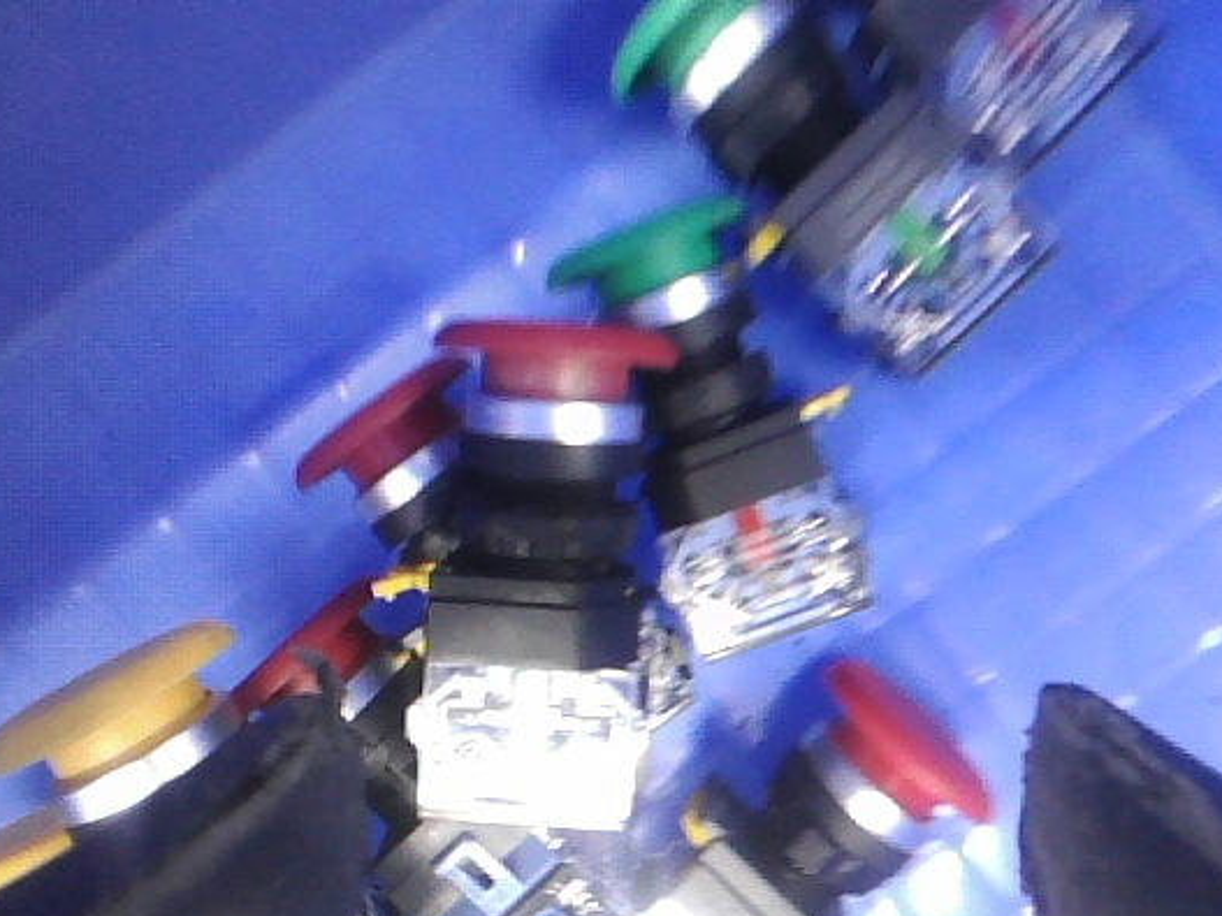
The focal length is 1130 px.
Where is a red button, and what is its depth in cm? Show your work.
Location: (898, 743)
Edge pixels: (828, 684), (986, 820)
Size in pixels = √((986 − 828)² + (820 − 684)²) = 208 px
Real size ≈ 3.5 cm
Distance = focal length × real size ÷ size in pixels = 1130 × 3.5 ÷ 208 = 19.0 cm
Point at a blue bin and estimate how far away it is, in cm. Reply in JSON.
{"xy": [219, 214], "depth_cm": 22.3}
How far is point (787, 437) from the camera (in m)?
0.197
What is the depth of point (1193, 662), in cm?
22.5
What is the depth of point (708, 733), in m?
0.227
